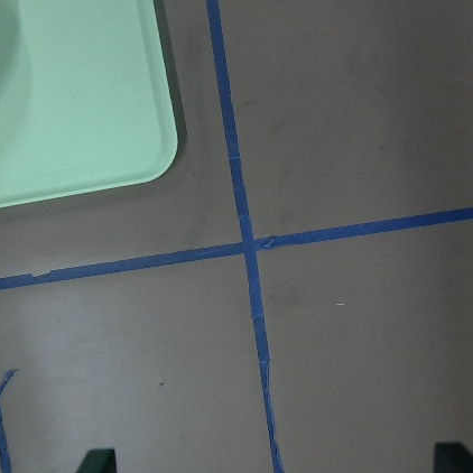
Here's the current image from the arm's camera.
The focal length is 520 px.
Report fingertip-to-tray at (65,114) range. Answer in cm. Digits only.
37.2
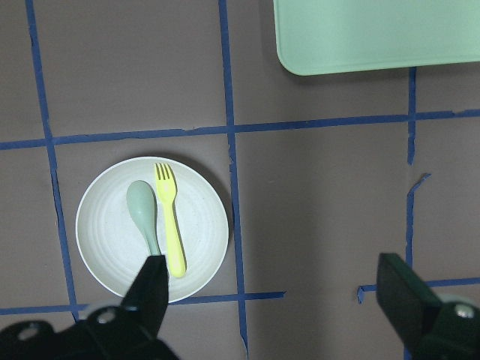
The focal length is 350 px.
Report fingertip-to-plate at (112,245) range. Answer in cm. Digits only.
39.0
